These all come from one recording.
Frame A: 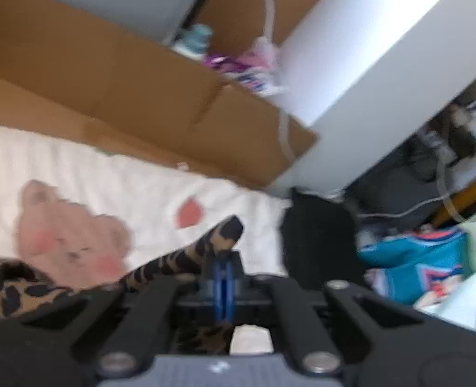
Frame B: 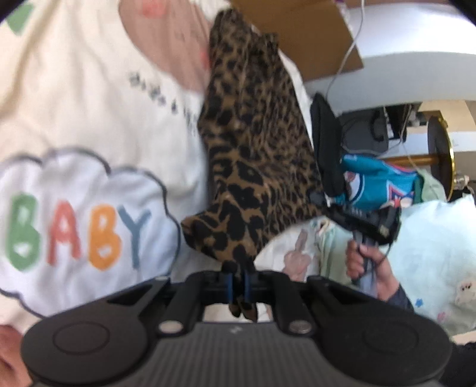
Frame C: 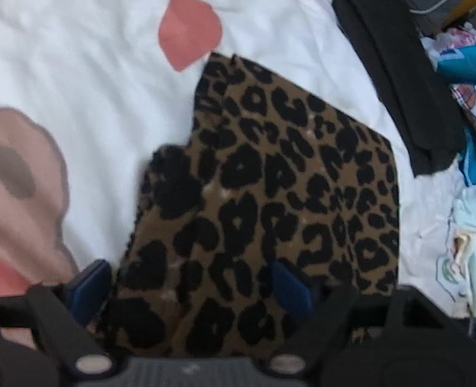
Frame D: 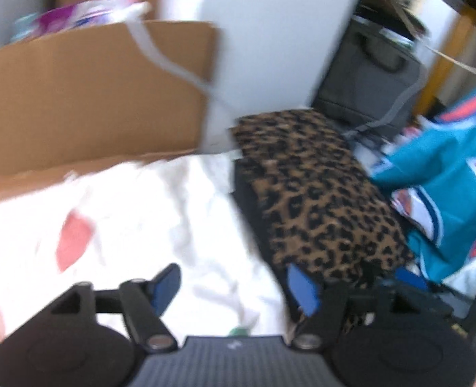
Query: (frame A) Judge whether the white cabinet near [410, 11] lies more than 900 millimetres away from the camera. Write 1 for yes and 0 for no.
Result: 0
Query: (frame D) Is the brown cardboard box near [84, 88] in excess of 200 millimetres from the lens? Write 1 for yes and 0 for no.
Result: 1
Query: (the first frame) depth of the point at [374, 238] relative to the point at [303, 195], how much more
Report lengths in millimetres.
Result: Roughly 187 millimetres farther from the camera.
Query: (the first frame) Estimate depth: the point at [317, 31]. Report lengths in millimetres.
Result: It's 780 millimetres away.
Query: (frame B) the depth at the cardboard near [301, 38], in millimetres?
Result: Roughly 438 millimetres.
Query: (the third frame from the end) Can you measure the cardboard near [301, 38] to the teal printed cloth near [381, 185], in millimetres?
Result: It's about 513 millimetres.
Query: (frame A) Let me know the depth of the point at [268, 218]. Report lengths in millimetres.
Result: Around 799 millimetres.
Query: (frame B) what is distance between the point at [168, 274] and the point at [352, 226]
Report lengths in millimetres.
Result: 358 millimetres or so.
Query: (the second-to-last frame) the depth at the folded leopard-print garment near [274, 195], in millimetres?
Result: Estimated at 171 millimetres.
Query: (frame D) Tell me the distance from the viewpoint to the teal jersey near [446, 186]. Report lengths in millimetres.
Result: Looks like 260 millimetres.
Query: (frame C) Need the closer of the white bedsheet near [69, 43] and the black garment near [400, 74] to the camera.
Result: The closer one is the white bedsheet.
